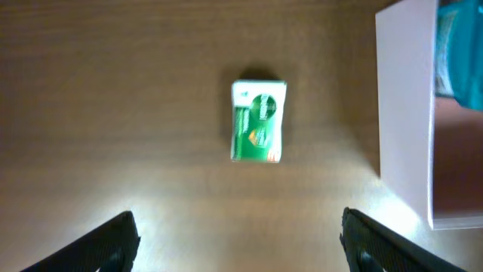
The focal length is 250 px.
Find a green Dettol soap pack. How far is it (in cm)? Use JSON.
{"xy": [257, 94], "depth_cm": 25.8}
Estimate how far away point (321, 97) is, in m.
0.280
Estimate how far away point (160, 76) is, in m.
0.293
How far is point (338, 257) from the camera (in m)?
0.332
